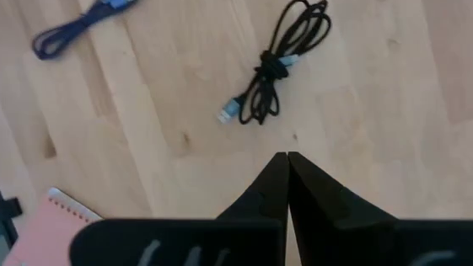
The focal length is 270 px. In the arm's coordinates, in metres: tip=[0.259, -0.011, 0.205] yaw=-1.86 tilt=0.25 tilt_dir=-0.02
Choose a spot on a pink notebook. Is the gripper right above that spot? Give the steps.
Pink notebook: at (61, 215)
Spot straight below the gripper: (280, 111)
Offset right in the picture: about -0.274 m
Offset up in the picture: about -0.137 m
Picture right, in the arm's axes = (cos(yaw), sin(yaw)) = (cos(-1.86), sin(-1.86)) = (-0.285, -0.958)
Picture up, in the arm's axes = (-sin(yaw), cos(yaw)) = (0.958, -0.285)
Move = offset right * picture right + offset up * picture up = -0.274 * (-0.285, -0.958) + (-0.137) * (0.958, -0.285) = (-0.053, 0.302) m
Goal = tip + move = (0.259, -0.011) + (-0.053, 0.302) = (0.206, 0.291) m
Length of the move = sqrt((-0.053)^2 + 0.302^2) = 0.307 m
Lined up (within 0.02 m)? 0.307 >= 0.02, so no
